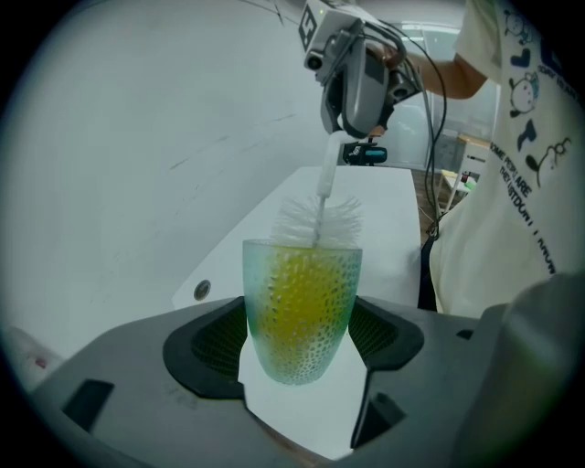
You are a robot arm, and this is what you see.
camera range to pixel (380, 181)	48cm
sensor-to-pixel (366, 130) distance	9cm
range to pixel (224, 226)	68cm
